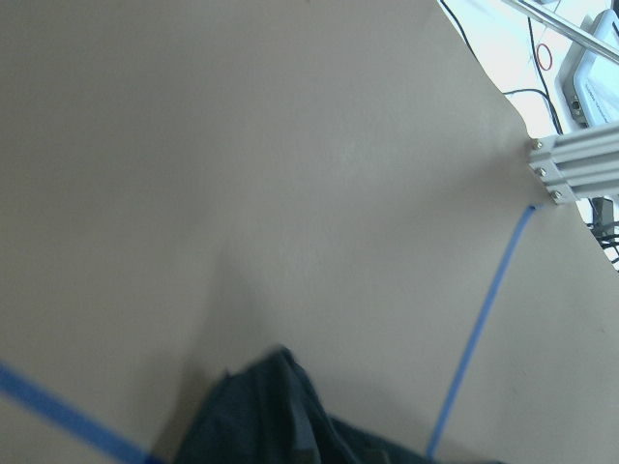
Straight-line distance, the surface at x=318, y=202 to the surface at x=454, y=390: 18 centimeters.
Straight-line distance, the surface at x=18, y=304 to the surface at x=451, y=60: 36 centimeters.
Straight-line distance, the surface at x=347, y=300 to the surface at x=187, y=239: 11 centimeters.
